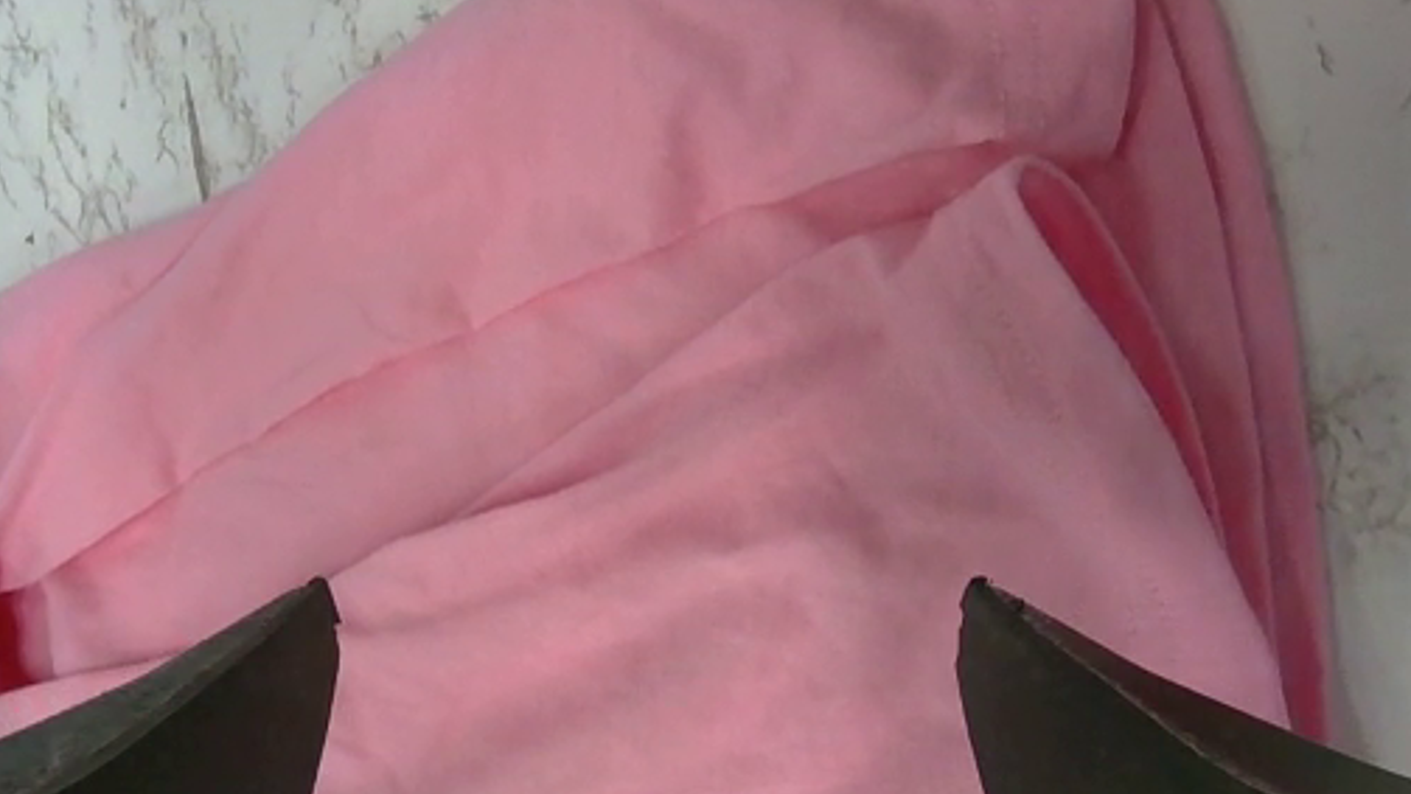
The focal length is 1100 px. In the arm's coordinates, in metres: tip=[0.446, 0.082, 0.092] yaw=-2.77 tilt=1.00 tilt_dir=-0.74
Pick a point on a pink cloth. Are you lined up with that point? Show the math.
Pink cloth: at (792, 265)
Spot straight below the gripper: (873, 564)
Error right in the image: about -0.017 m
Error up in the image: about 0.059 m
Image right, in the arm's axes = (cos(yaw), sin(yaw)) = (cos(-2.77), sin(-2.77)) = (-0.932, -0.363)
Image up, in the arm's axes = (-sin(yaw), cos(yaw)) = (0.363, -0.932)
Move = error right * image right + error up * image up = -0.017 * (-0.932, -0.363) + 0.059 * (0.363, -0.932) = (0.037, -0.049) m
New position = tip + move = (0.446, 0.082) + (0.037, -0.049) = (0.483, 0.033) m
Length of the move = sqrt(0.037^2 + (-0.049)^2) = 0.061 m
Lined up (within 0.02 m)? 0.061 >= 0.02, so no
